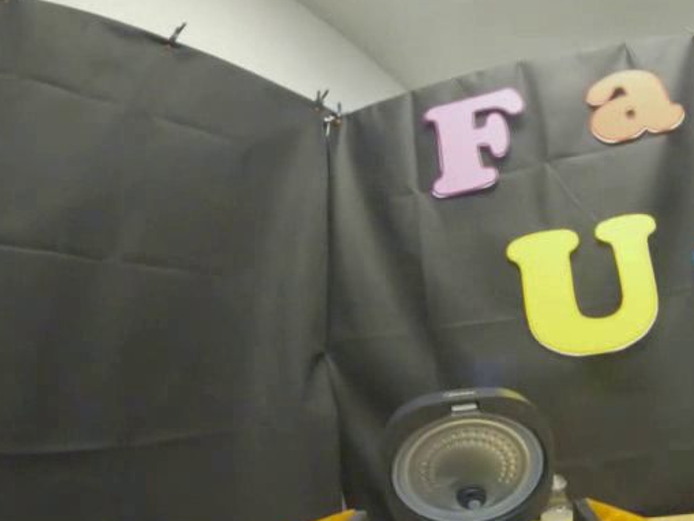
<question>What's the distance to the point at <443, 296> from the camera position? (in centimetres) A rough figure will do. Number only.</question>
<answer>109</answer>
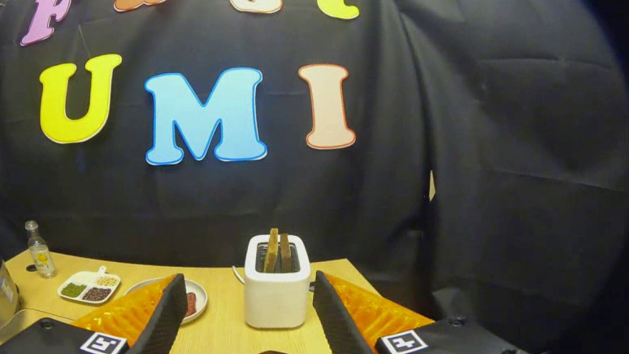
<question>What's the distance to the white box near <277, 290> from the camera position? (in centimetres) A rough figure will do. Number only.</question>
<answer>41</answer>
